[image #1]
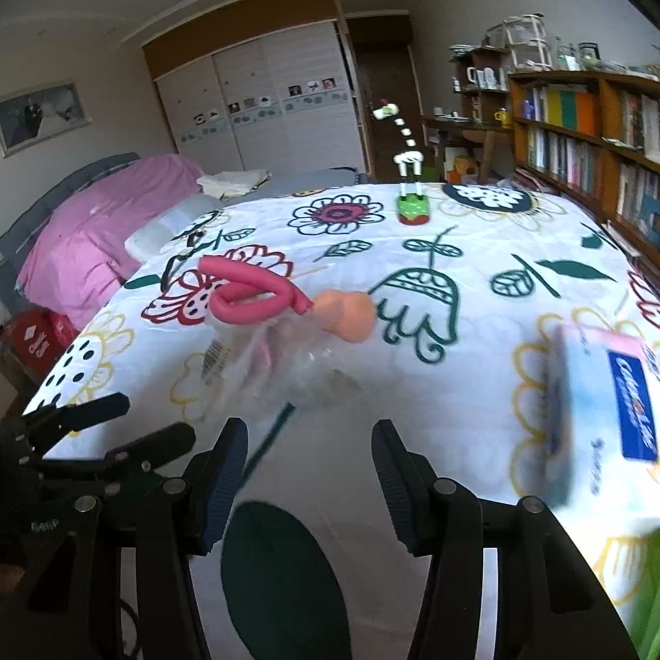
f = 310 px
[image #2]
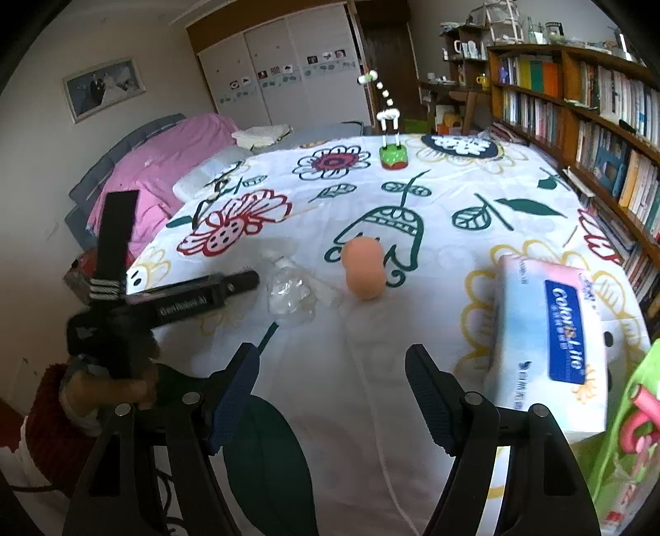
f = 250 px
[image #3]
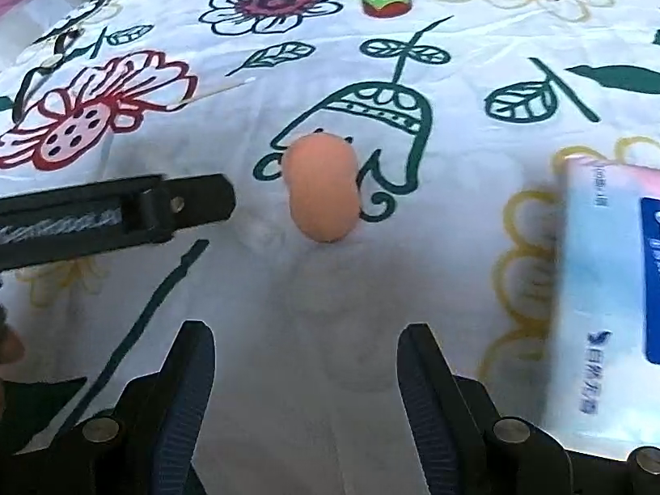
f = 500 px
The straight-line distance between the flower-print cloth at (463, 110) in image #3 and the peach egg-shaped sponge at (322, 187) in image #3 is 12 centimeters.
